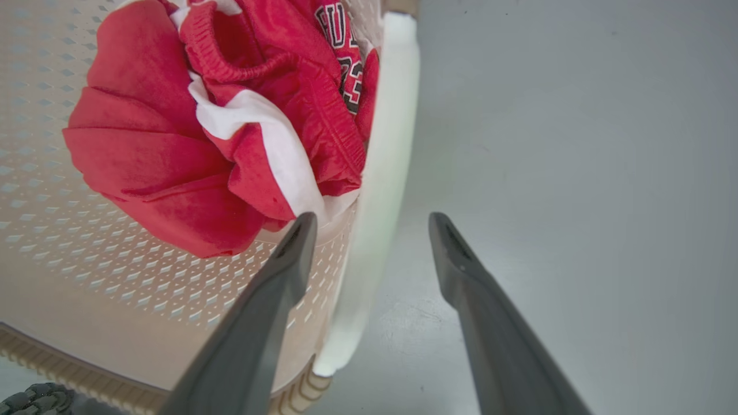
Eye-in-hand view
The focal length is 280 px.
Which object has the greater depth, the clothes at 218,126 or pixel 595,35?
Pixel 595,35.

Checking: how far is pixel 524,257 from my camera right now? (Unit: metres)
0.247 m.

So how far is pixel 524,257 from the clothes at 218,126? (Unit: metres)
0.257 m.

